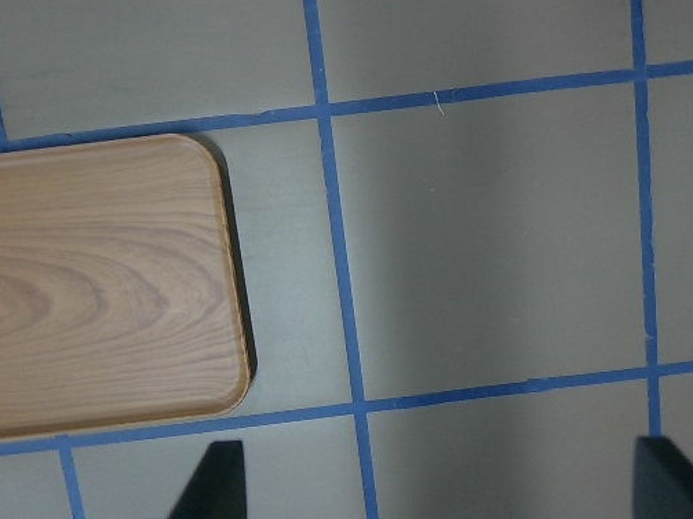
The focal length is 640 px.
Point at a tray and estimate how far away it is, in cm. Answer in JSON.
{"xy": [92, 313], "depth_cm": 49.8}
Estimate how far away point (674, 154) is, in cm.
49.2
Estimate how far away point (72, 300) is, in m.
0.496
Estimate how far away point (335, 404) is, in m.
0.517
